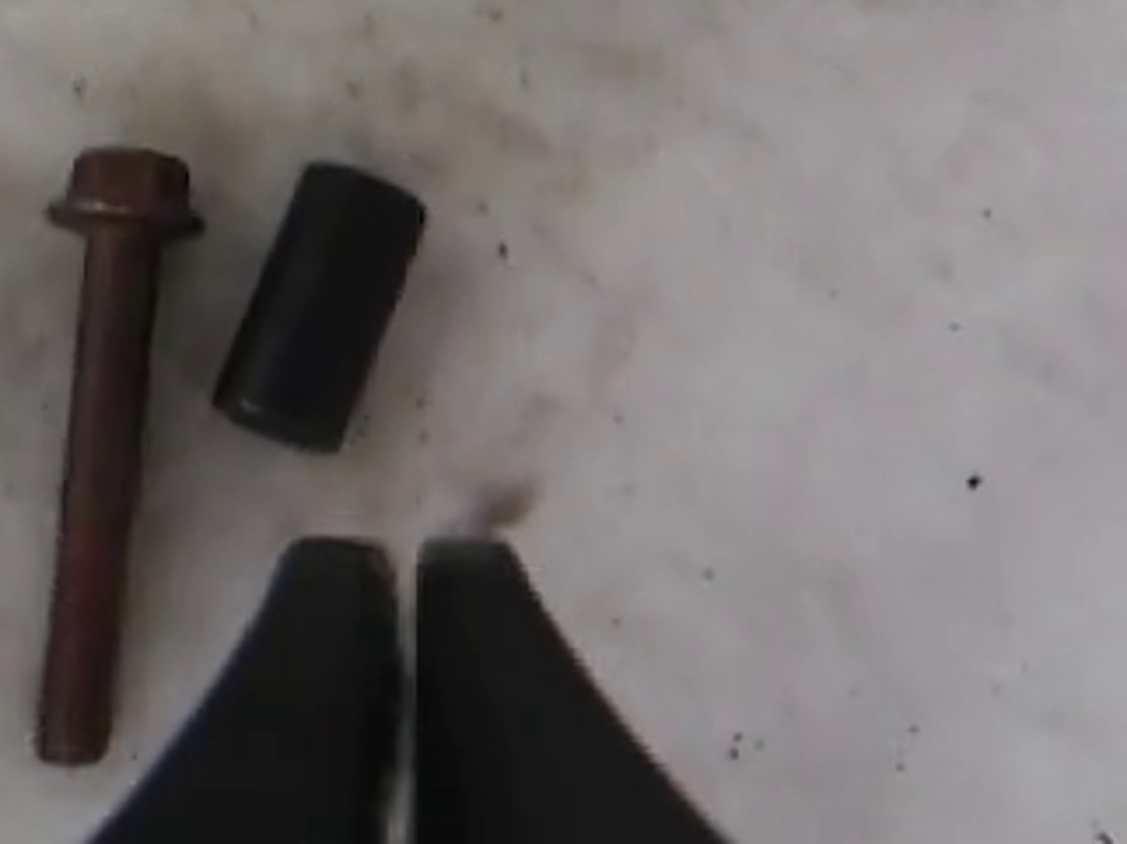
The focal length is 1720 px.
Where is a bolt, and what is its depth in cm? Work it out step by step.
Location: (124, 201)
Opposite edges: (113, 706), (127, 150)
Size in the image = √((127 − 113)² + (706 − 150)²) = 556 px
Real size ≈ 6.9 cm
Depth = focal length × real size ÷ size in the image = 1720 × 6.9 ÷ 556 = 21.3 cm
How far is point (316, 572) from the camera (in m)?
0.109
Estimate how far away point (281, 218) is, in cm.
23.3
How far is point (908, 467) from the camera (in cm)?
23.3
